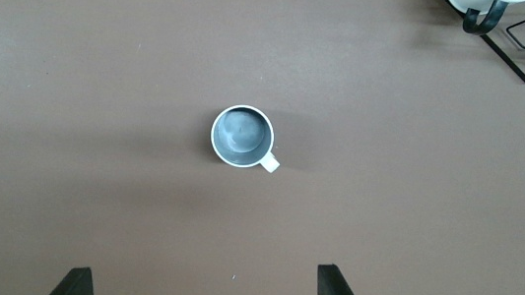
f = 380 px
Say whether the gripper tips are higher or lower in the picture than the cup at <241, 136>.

lower

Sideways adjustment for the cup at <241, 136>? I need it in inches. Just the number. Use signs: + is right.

1.2

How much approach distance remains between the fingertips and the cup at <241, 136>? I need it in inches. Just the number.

16.9

